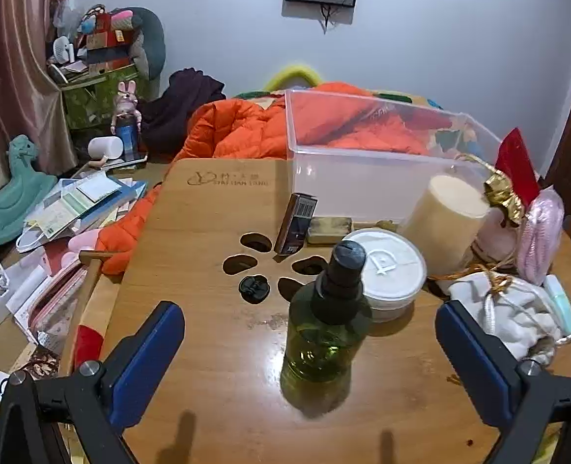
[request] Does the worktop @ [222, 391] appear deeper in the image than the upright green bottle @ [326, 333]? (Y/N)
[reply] Y
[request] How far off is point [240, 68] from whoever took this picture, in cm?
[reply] Approximately 164.3 cm
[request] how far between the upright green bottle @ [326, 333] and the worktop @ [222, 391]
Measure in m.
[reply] Approximately 0.078 m
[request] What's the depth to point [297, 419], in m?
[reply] Approximately 0.145 m
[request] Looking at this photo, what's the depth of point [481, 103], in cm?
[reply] Approximately 165.3 cm
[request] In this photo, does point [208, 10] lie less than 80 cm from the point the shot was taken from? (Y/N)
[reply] N
